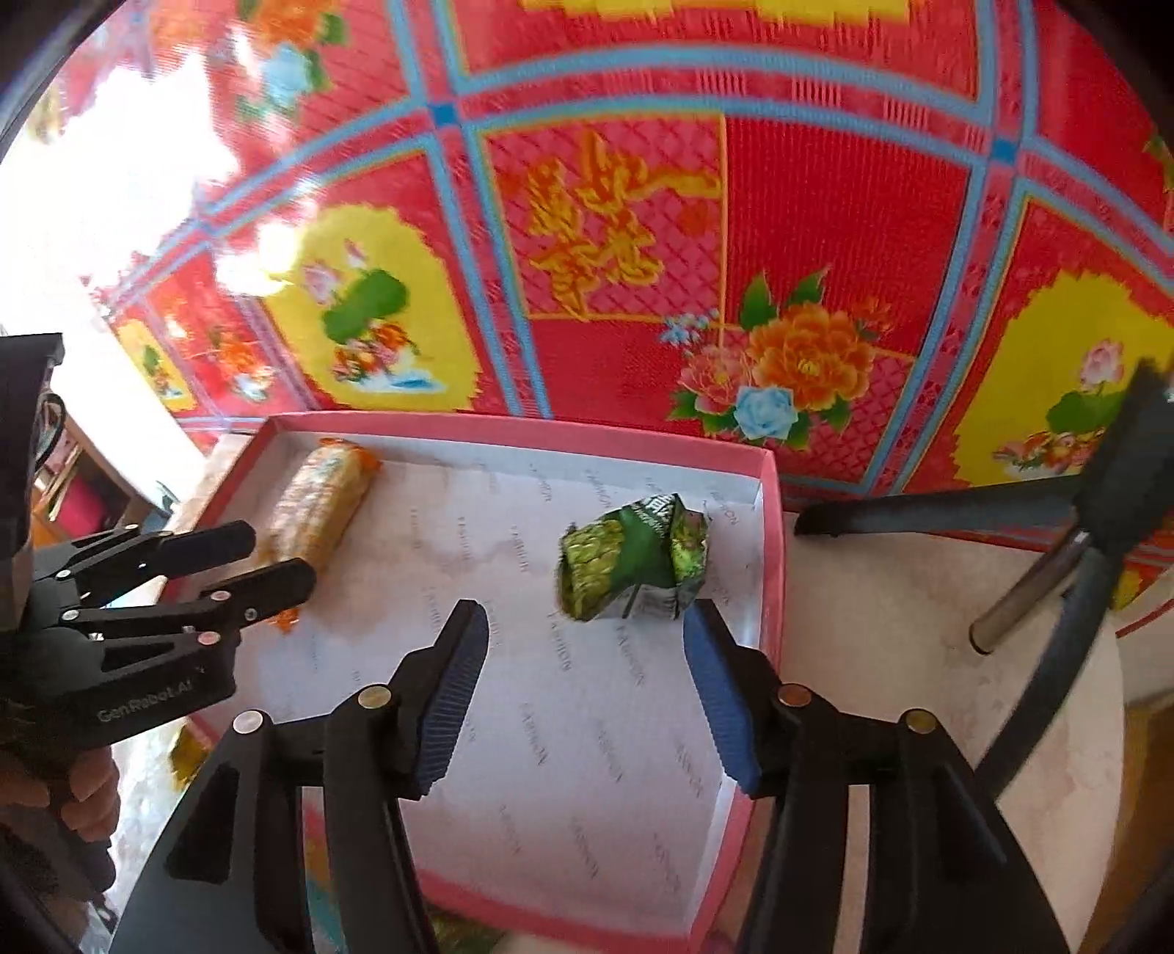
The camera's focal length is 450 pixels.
> I want to know how far the green packet seen at (637,561) is from the camera. Use a full sentence.
The z-distance from the camera to the green packet seen at (637,561) is 0.137 m.
> Would you say the green packet seen at (637,561) is wider than 0.02 m? Reply YES or NO.
YES
